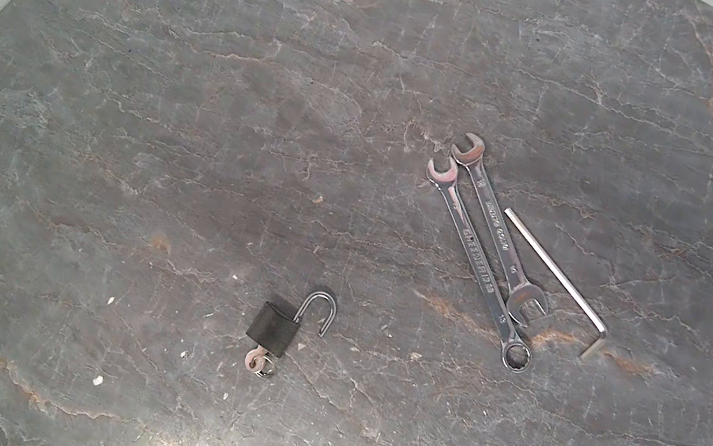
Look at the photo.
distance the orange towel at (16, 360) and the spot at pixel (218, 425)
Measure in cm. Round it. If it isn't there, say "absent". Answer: absent
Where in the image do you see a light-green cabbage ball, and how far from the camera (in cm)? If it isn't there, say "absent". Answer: absent
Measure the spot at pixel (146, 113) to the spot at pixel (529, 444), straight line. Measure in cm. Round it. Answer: 41
